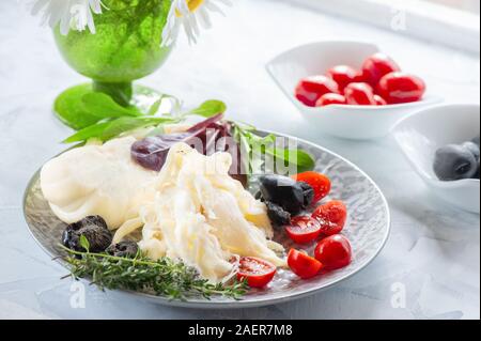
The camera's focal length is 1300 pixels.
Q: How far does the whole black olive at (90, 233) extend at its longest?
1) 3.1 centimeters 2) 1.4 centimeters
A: 1
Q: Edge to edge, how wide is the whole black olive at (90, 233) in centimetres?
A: 2.2 centimeters
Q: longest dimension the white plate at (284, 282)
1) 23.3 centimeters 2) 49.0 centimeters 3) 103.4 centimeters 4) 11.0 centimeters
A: 1
